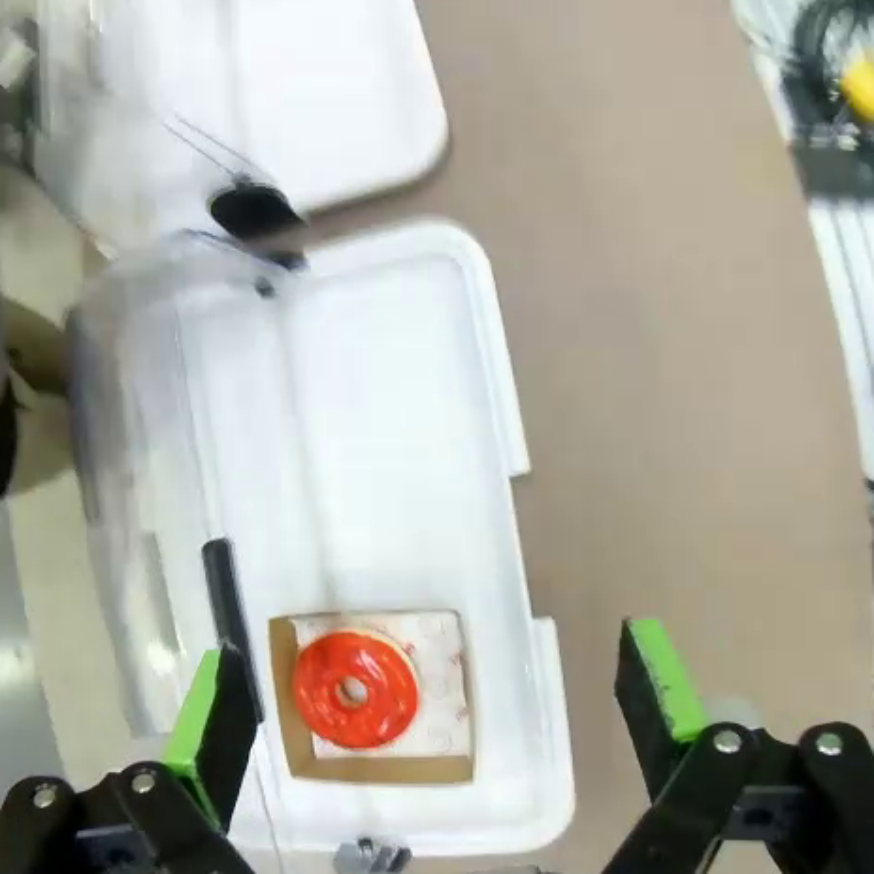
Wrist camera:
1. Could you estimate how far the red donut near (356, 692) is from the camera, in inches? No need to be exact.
19 inches
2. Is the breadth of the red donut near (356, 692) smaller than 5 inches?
yes
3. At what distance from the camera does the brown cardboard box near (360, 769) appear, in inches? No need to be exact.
19 inches
